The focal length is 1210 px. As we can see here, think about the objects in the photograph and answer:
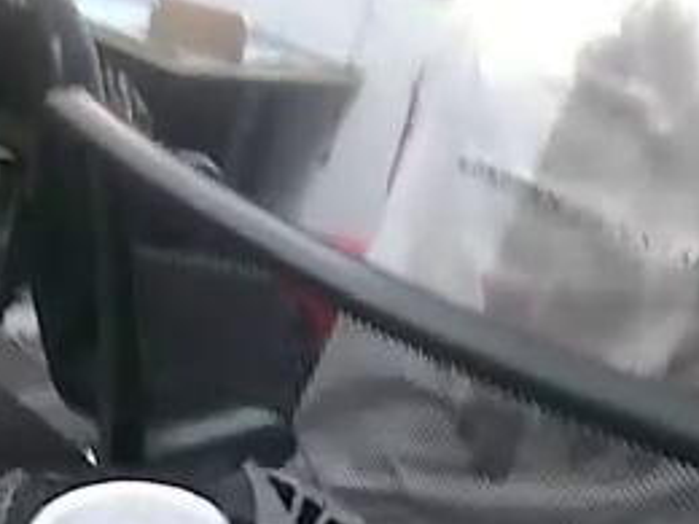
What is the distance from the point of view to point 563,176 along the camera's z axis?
0.719 m

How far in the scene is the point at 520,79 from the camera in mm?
738

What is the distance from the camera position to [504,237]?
2.421 feet

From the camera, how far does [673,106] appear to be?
2.273 feet

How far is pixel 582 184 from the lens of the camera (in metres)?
0.713

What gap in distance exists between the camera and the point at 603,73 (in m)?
0.711
